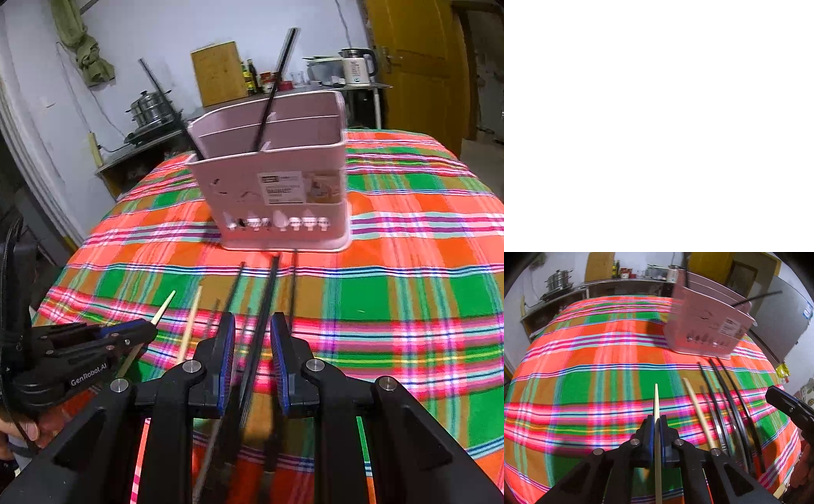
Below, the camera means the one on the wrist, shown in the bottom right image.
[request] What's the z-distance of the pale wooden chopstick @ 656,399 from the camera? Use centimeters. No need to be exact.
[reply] 14
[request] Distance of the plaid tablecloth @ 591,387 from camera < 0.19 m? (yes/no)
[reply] yes
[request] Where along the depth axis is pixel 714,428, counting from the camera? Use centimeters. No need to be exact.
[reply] 13
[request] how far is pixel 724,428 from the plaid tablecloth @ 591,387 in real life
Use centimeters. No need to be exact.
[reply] 18
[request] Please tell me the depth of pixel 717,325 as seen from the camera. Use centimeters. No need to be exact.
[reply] 16
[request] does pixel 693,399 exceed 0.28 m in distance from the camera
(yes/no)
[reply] no
